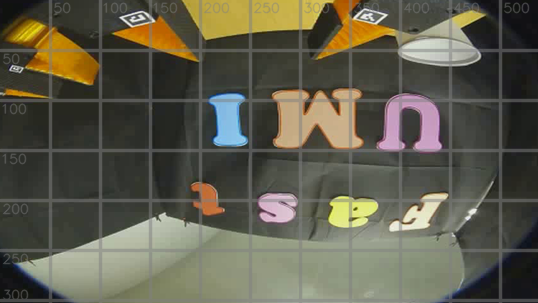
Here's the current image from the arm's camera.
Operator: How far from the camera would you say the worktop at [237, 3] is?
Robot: It's roughly 53 centimeters from the lens.
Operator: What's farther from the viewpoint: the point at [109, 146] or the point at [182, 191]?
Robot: I'd go with the point at [182, 191].
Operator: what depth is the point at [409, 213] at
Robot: Looks like 82 centimeters.
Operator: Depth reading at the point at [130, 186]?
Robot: 90 centimeters.
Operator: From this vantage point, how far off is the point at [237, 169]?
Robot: Close to 95 centimeters.
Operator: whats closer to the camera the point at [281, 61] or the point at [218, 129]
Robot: The point at [281, 61].
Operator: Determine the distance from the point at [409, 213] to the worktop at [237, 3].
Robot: I get 131 centimeters.
